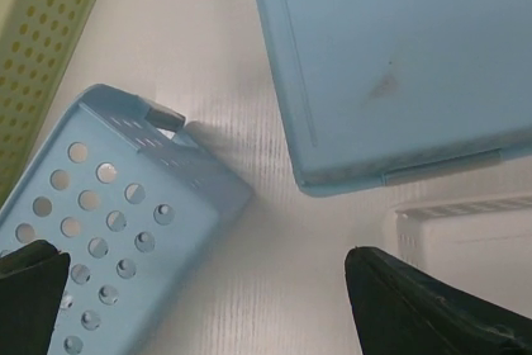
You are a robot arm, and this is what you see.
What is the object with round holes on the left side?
It is a light blue plastic basket.

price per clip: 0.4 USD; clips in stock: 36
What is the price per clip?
0.4 USD

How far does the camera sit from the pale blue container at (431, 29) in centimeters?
29.2 cm

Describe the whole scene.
Several plastic containers lie on a pale, lightly textured surface, including two in light blue, one in yellow-green and one in white. One of the blue ones has rows of round holes. Two dark gripper fingers reach in from the lower left and lower right.

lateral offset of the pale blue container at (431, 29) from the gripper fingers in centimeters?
right by 12.8 cm

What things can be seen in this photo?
A blue basket with holes, a blue flat-faced plastic container, part of a yellow-green perforated container, part of a white container, a pale surface and two dark gripper fingers.

